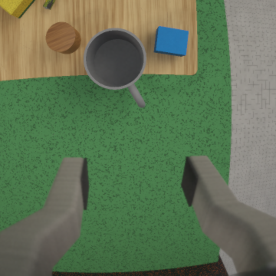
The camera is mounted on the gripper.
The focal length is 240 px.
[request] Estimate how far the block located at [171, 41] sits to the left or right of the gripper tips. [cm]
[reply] Right 7.5 centimetres.
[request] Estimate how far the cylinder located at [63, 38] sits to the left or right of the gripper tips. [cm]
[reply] Left 7.8 centimetres.
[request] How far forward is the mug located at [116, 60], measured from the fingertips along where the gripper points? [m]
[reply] Around 0.289 metres.
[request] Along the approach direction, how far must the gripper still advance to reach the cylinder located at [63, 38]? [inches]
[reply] Around 10.4 inches.
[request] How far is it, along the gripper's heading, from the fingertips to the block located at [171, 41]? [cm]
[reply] Around 26.4 centimetres.
